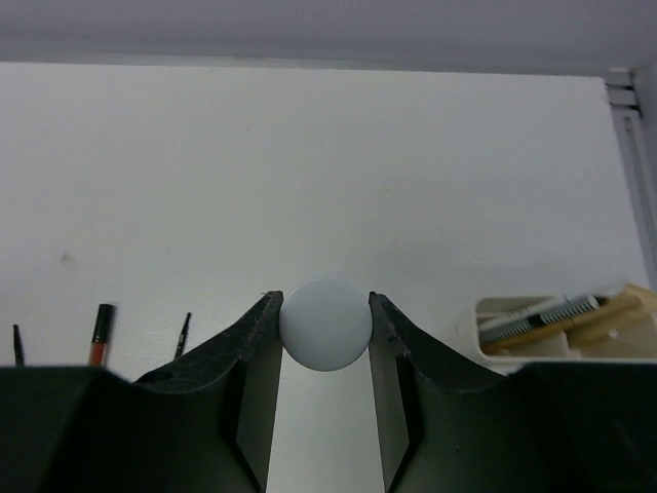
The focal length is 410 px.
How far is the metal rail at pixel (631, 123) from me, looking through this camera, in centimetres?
50.1 centimetres
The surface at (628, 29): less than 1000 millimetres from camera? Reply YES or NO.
YES
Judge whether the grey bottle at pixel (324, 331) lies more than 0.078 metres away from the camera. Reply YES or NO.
YES
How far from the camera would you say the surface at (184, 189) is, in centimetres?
45.3 centimetres
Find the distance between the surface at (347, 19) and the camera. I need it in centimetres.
47.2 centimetres
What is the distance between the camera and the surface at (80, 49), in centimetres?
52.2 centimetres
